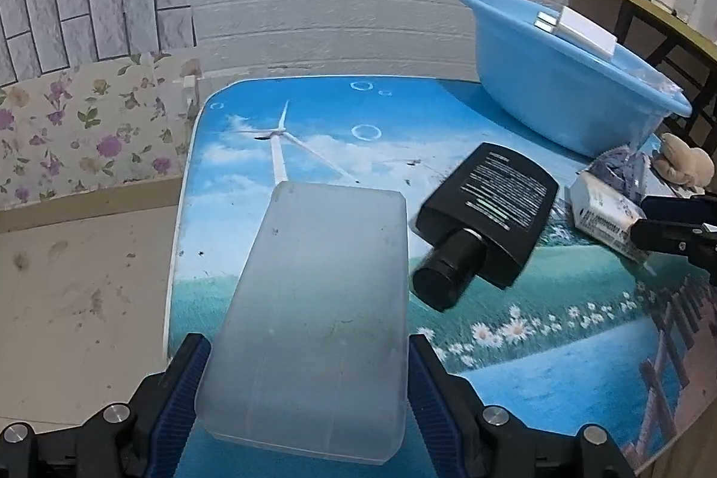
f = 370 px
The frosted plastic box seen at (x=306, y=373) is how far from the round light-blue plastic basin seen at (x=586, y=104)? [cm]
27.2 centimeters.
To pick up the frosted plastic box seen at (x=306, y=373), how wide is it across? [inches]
2.2 inches.
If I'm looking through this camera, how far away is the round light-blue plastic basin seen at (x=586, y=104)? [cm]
20.0 centimeters.
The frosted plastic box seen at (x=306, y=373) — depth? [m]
0.100 meters.
